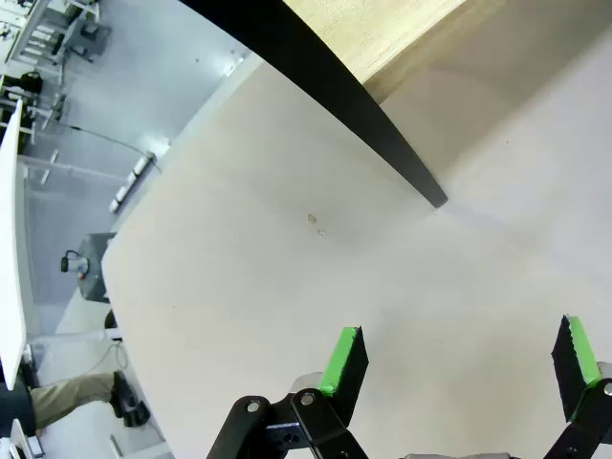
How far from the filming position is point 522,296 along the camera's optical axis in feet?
0.59

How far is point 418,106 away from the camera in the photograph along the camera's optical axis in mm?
213

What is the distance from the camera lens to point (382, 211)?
213mm

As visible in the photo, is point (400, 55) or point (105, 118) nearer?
point (400, 55)

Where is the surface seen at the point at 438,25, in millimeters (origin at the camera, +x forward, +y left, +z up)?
(208, -93, 164)

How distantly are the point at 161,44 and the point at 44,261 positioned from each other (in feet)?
4.14

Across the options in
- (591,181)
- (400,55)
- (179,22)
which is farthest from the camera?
(179,22)

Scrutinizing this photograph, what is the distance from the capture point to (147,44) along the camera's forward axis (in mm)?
1336

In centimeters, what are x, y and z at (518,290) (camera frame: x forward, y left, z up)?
(18.2, -12.4, -2.6)

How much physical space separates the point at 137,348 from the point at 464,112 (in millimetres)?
318

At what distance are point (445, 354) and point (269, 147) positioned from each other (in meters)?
0.18

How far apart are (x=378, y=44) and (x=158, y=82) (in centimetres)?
138.7

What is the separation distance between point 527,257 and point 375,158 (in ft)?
0.38

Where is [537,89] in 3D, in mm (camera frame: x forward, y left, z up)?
(186, -156, 109)

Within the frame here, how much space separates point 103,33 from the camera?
1527mm

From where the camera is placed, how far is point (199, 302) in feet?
0.82

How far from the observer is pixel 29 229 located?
157.3 cm

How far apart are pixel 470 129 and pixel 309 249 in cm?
13.3

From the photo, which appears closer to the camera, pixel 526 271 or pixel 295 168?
pixel 526 271

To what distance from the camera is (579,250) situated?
17.1 centimetres

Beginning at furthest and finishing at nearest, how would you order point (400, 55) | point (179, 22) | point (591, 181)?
point (179, 22) → point (400, 55) → point (591, 181)

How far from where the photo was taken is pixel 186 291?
10.02 inches

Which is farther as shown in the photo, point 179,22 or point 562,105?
point 179,22
